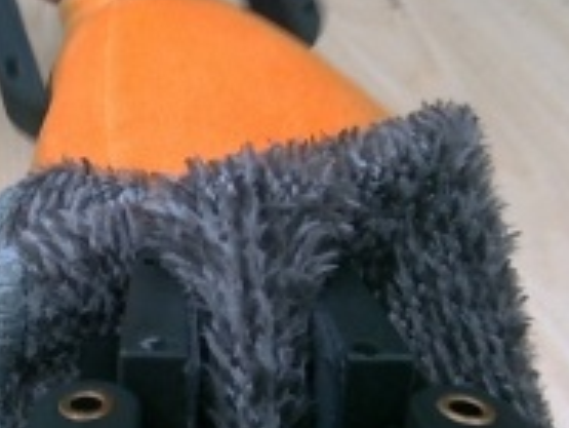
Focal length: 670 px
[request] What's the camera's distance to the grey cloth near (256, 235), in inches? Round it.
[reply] Its depth is about 3 inches.
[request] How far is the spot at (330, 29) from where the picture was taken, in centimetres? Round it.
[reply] 37 centimetres or so.
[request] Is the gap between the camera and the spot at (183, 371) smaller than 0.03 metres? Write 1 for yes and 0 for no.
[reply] 0
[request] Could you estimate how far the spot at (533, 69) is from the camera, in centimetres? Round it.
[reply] Estimated at 34 centimetres.
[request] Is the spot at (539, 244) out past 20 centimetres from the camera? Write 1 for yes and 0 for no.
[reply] 1
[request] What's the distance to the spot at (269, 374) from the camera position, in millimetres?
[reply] Approximately 78 millimetres.
